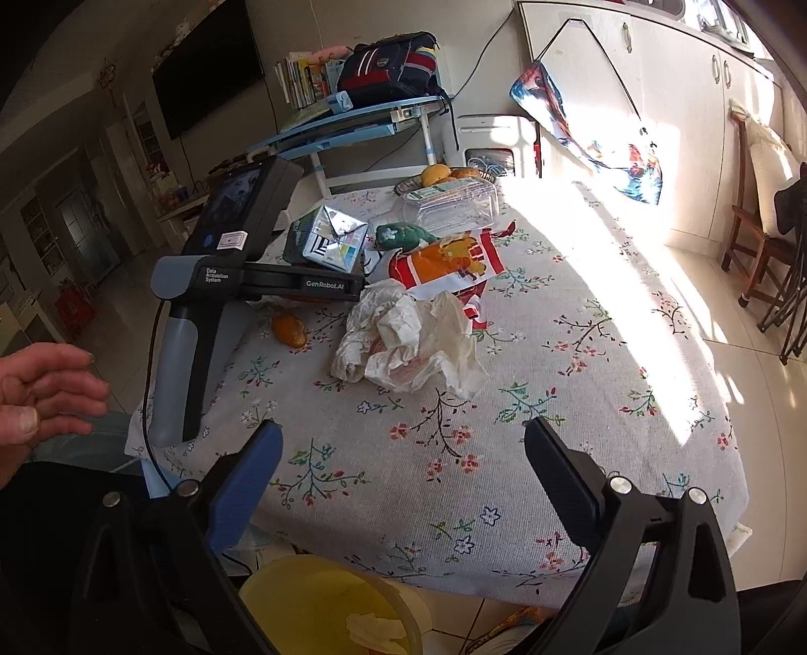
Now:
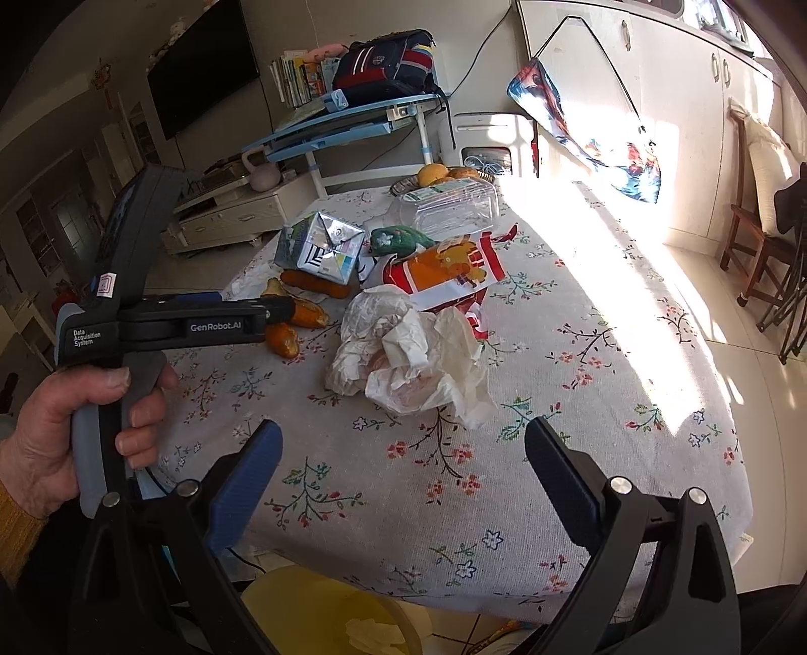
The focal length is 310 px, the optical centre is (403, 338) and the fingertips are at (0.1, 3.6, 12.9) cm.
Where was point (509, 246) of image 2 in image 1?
[509, 243]
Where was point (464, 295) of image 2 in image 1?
[465, 287]
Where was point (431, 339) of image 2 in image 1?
[428, 324]
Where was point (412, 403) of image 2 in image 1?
[407, 379]
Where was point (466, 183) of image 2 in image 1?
[468, 183]
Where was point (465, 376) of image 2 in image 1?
[458, 352]
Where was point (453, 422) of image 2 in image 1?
[452, 405]
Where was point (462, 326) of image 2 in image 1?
[454, 307]
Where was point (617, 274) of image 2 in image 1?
[613, 270]
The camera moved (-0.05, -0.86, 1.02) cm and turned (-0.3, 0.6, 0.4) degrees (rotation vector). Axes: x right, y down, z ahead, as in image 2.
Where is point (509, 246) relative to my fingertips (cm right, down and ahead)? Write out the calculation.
Same point in image 1: (509, 243)
Lens distortion: small
Corrected for the turn = (509, 243) rotated by (0.3, -0.6, -0.4) degrees = (505, 241)
Shift in y = 241 - 246 = -5 px, too small to triangulate
Estimated depth ≈ 28.3 cm
Right of the camera ≈ 10.4 cm
Down from the camera ≈ -9.1 cm
Offset = (right, down, depth) - fingertips = (10.4, -9.1, 28.3) - (0.1, 3.6, 12.9) = (10.3, -12.7, 15.4) cm
Between the fingers? no
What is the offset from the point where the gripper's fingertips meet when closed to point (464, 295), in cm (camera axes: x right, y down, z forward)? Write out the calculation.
Same point in image 1: (465, 287)
Lens distortion: small
Corrected for the turn = (465, 287) rotated by (0.3, -0.6, -0.4) degrees = (461, 285)
Shift in y = 285 - 295 = -10 px
Pixels from centre = 285 - 338 = -53 px
Depth = (focal length × move down - pixels from centre × move ahead) / shift = (310 × (-0.86) - (-53) × 1.02) / (-10) = (-266.6 - (-54.06)) / (-10) = -212.54 / (-10) = 21.3 cm
Right of the camera ≈ 4.3 cm
Down from the camera ≈ -3.1 cm
Offset = (right, down, depth) - fingertips = (4.3, -3.1, 21.3) - (0.1, 3.6, 12.9) = (4.2, -6.7, 8.4) cm
Between the fingers? no
